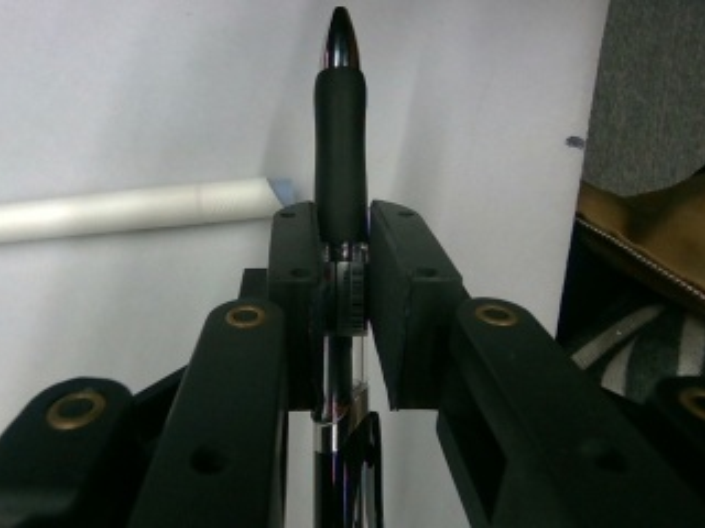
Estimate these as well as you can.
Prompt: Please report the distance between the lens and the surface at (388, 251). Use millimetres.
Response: 95

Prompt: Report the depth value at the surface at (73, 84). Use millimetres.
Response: 155

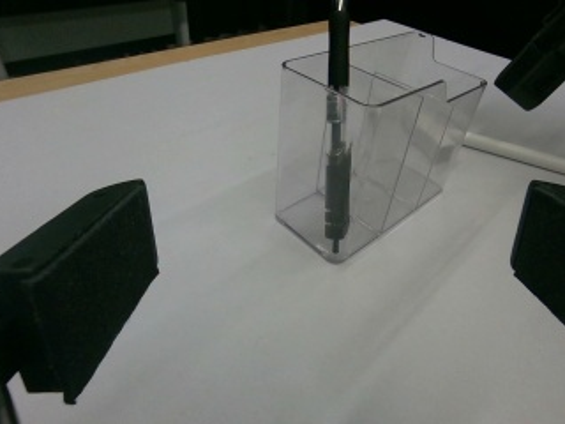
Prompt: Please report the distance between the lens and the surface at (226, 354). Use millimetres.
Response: 180

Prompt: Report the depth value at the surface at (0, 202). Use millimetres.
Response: 254

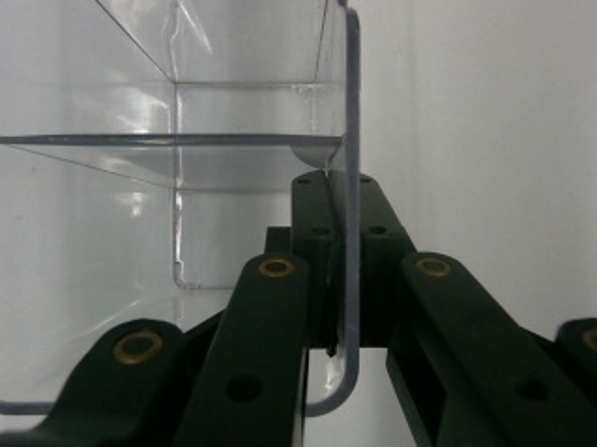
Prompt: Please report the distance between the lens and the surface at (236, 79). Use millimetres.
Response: 161

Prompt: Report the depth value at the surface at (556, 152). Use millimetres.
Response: 164

